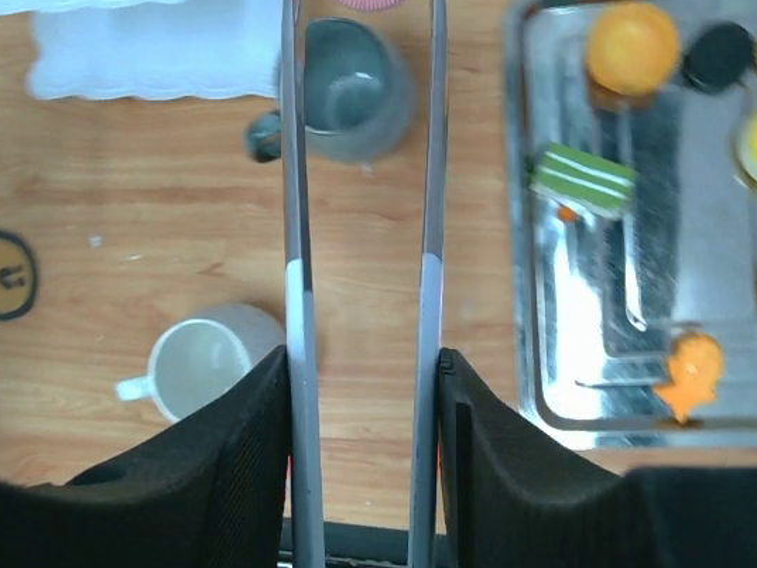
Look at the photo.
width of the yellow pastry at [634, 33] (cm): 6.2
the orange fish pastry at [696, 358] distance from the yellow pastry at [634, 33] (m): 0.233
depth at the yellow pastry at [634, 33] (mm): 424
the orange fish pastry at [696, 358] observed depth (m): 0.427
